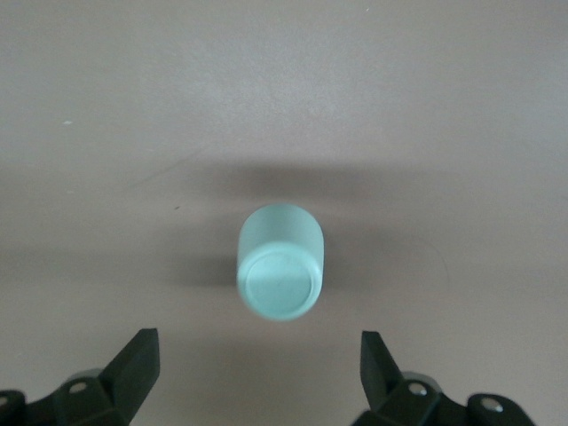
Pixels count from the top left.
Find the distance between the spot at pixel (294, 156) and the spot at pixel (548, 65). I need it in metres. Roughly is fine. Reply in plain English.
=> Going straight from the spot at pixel (294, 156) to the spot at pixel (548, 65) covers 0.22 m.
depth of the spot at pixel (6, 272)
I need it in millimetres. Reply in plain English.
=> The spot at pixel (6, 272) lies at roughly 312 mm from the camera.
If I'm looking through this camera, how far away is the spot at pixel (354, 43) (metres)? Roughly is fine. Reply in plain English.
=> The spot at pixel (354, 43) lies at roughly 0.27 m from the camera.
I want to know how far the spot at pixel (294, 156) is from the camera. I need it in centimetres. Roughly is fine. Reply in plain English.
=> The spot at pixel (294, 156) sits 29 cm from the camera.
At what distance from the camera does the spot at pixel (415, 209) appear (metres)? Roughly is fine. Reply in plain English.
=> The spot at pixel (415, 209) sits 0.30 m from the camera.
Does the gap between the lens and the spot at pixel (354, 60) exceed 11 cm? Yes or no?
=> Yes.
